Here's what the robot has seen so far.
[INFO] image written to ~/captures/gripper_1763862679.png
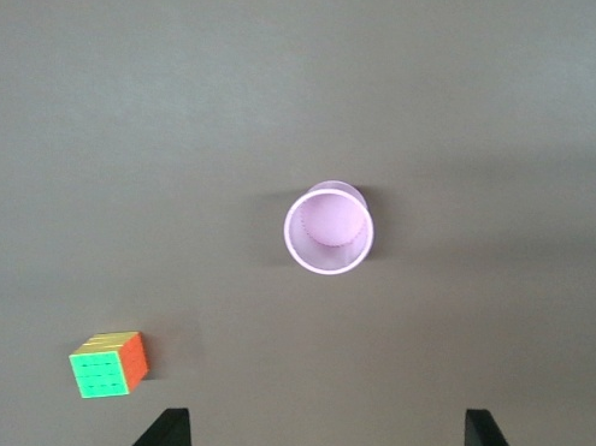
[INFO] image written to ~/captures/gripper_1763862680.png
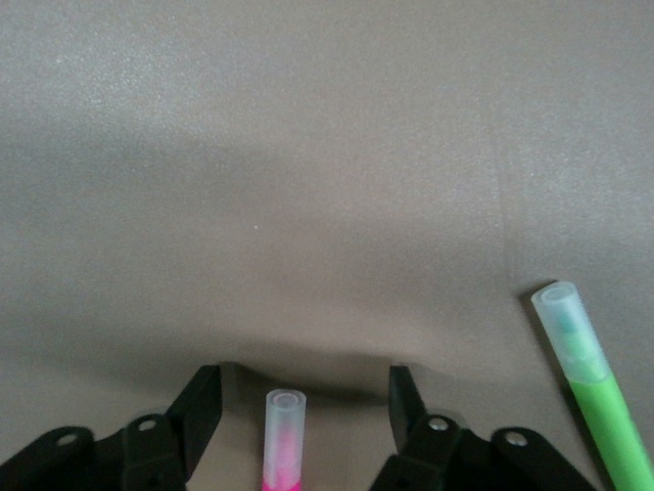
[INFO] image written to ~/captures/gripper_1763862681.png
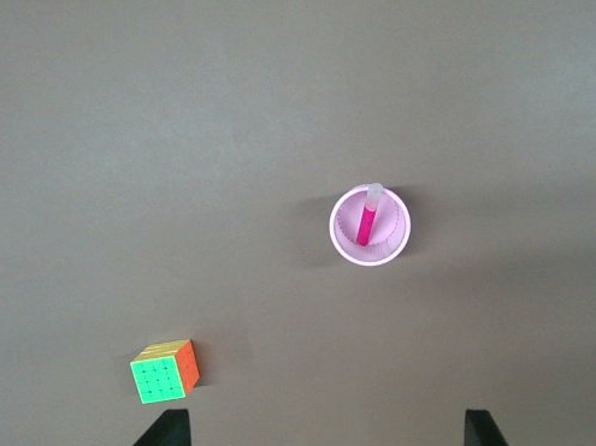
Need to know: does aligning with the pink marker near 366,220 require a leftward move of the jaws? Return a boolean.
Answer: False
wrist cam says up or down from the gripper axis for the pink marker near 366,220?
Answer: Up
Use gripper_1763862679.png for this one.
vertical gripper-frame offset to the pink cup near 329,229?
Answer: 6.7 cm up
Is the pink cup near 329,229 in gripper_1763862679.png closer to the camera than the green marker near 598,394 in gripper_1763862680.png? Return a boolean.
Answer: False
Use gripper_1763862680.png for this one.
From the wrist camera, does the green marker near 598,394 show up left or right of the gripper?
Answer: Right
